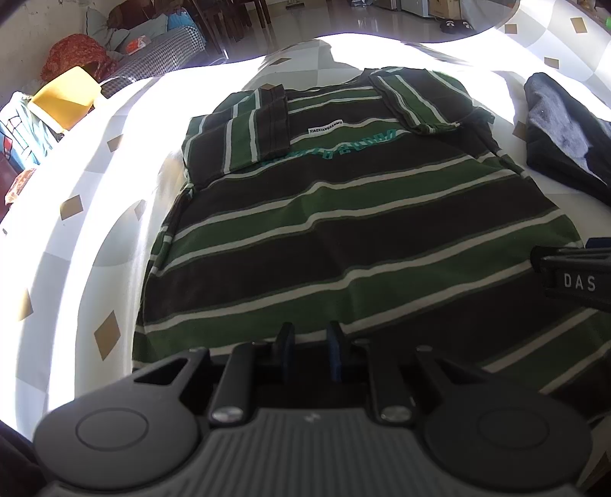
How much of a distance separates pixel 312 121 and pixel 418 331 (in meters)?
0.238

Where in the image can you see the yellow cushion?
(65,96)

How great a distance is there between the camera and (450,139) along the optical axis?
8.79 inches

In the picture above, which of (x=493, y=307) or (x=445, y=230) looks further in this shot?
(x=445, y=230)

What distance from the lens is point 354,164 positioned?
0.232m

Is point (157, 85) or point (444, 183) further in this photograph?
point (157, 85)

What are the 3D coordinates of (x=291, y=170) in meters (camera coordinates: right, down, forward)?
(-0.018, -0.084, 0.244)

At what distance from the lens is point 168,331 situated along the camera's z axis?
7.54 inches

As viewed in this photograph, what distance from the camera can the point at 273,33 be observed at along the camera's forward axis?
2092 mm

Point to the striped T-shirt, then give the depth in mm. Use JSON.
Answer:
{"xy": [343, 229], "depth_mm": 196}

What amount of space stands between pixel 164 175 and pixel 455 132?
0.351m

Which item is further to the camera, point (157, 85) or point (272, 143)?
point (157, 85)

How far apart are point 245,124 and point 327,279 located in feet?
0.706

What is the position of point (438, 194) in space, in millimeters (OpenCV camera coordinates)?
(96, -53, 196)

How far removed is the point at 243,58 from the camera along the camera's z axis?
1800 millimetres

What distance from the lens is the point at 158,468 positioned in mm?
40

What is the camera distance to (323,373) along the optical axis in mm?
149

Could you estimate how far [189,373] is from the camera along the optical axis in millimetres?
78

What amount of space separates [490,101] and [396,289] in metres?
0.312
